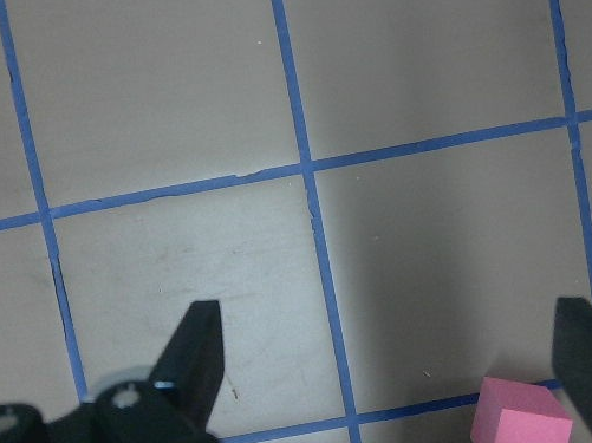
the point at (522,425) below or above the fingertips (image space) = Below.
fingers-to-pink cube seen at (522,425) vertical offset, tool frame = Down 0.220 meters.
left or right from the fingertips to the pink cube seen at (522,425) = Right.
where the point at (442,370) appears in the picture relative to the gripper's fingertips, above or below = Below.
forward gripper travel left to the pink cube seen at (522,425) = 0.253 meters.
